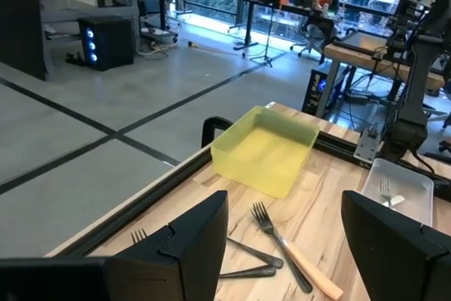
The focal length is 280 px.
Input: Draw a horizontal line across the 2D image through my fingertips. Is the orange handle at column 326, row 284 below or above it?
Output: below
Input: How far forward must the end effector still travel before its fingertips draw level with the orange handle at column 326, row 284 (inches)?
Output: 8.5 in
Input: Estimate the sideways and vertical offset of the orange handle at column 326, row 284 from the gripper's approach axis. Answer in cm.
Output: right by 8.6 cm, down by 26.0 cm
